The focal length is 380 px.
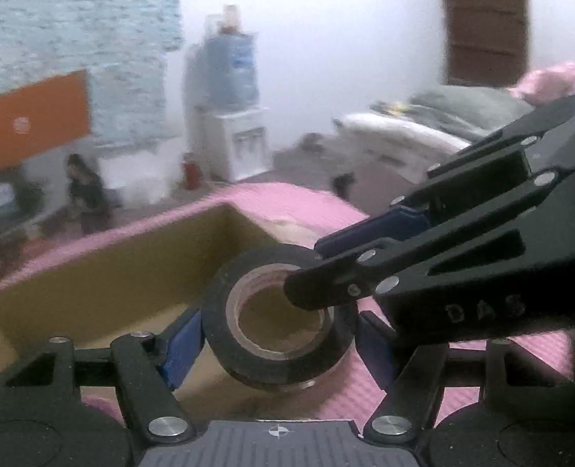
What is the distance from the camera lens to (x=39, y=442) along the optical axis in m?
0.048

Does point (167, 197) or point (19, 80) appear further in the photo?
point (167, 197)

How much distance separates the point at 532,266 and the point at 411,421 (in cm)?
3.8

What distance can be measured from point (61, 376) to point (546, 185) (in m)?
0.130

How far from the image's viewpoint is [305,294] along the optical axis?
0.449 feet

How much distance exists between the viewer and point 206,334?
0.144m

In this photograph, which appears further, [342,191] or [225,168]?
[225,168]

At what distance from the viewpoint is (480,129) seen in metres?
0.766

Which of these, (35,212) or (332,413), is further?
(35,212)

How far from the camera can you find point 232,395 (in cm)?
25.3

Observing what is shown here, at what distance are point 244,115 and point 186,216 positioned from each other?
1.418 m

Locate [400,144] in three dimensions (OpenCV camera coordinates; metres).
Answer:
(0.234, -0.183, 0.749)

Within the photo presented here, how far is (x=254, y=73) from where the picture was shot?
167.8 cm

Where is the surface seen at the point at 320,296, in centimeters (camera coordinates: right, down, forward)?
(1.2, 2.2, 13.4)

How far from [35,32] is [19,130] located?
0.727m

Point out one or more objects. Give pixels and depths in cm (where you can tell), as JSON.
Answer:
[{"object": "open cardboard box", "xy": [118, 280], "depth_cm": 38.1}, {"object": "water dispenser", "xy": [229, 98]}]

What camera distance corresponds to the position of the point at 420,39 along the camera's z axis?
2.450m

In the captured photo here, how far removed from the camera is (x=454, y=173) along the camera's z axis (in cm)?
14.5
